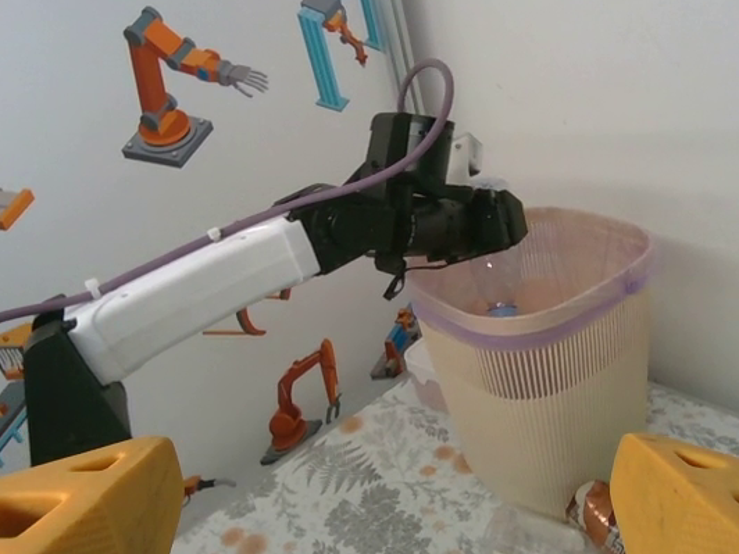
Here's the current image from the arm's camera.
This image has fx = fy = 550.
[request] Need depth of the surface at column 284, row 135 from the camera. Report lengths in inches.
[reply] 33.1 inches
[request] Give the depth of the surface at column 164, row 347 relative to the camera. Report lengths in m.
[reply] 0.407 meters
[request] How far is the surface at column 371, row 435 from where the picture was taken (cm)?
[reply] 86.7 centimeters
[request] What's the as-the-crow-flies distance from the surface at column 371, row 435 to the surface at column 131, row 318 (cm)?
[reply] 55.1 centimeters
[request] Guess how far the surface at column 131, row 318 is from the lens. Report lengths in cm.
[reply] 39.1 centimeters
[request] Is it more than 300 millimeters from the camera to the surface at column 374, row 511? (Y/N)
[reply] Y
